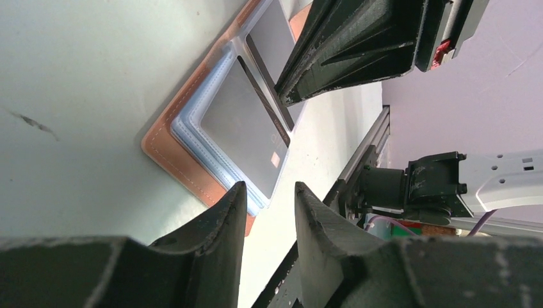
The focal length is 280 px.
### Moving forward 19 millimeters along where it's aimed, does the hand stay short of the grey card at [244, 129]? Yes or no?
yes

### how far sideways is the grey card at [244, 129] from the tool tip
16 millimeters left

